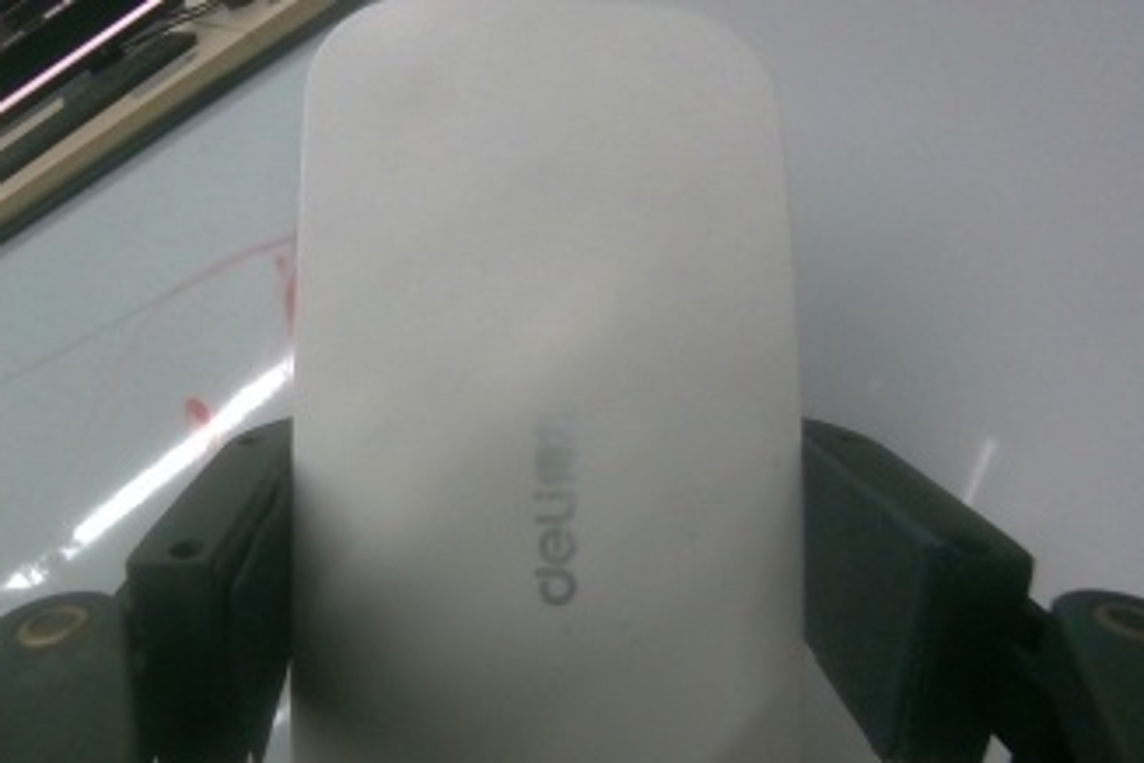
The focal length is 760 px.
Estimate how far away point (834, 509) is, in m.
0.085
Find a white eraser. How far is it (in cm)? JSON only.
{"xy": [547, 649], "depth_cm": 8.7}
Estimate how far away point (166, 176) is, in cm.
11.8
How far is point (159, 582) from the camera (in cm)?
6.8
